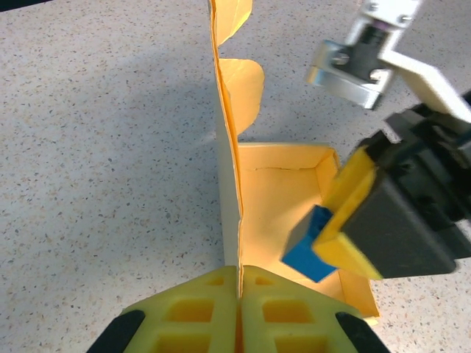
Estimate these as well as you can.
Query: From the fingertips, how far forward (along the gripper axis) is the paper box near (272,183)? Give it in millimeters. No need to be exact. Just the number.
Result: 185
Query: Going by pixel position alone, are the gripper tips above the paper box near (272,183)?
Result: no
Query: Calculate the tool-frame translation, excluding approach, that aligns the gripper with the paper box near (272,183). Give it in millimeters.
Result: 32 to the right and 64 down
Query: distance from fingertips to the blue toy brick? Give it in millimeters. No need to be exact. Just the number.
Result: 105
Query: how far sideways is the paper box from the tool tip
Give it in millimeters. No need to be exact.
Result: 32 to the right
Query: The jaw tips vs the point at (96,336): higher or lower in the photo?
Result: higher
